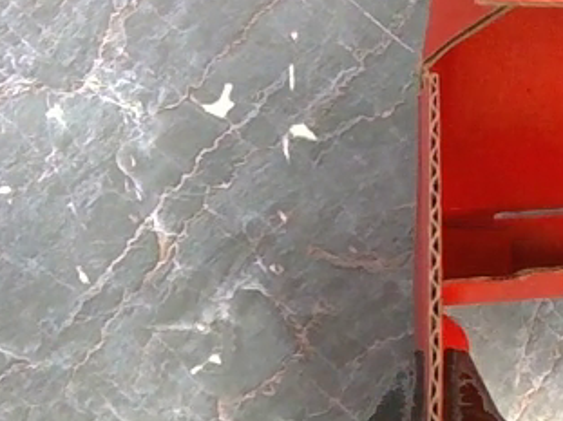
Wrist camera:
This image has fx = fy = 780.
**Question:** I'm trying to figure out how much farther back pixel (326, 268) is than pixel (520, 49). Any idea? Measure in centimeters. Number only.
**Answer:** 8.8

**Question:** I'm trying to figure out how much farther back pixel (196, 212) is than pixel (406, 405). Any idea? Measure in centimeters. Number only.
**Answer:** 12.9

**Question:** I'm trying to figure out how much farther back pixel (180, 320) is than pixel (554, 145). Any idea? Measure in centimeters. Number only.
**Answer:** 4.6

